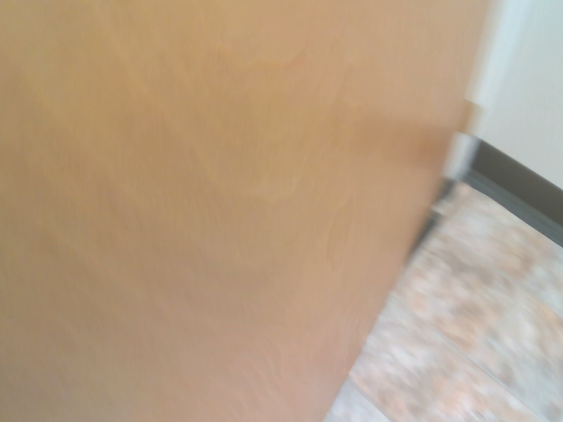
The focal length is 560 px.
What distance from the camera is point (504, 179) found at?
4.158ft

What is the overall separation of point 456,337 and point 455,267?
149mm

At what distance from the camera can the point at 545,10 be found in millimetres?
924

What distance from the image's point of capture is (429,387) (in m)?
1.10

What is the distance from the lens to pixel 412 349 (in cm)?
113.2

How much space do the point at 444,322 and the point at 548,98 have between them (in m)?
0.48

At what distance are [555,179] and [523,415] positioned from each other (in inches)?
18.76

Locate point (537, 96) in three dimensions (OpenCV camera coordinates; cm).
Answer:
(48.5, -21.7, 106.5)

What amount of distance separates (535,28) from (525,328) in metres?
0.58

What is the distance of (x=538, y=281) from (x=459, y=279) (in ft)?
0.54

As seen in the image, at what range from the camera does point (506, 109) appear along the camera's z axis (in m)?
1.12

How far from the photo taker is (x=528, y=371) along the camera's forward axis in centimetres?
109.4

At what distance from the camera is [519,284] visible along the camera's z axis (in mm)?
1182

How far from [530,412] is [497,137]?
547mm

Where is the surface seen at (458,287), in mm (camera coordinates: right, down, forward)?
(370, 160, 1178)

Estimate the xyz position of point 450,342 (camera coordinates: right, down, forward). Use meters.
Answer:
(0.337, 0.263, 1.129)

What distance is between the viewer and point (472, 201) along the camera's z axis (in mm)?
1278

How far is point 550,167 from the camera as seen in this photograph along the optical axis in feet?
3.81
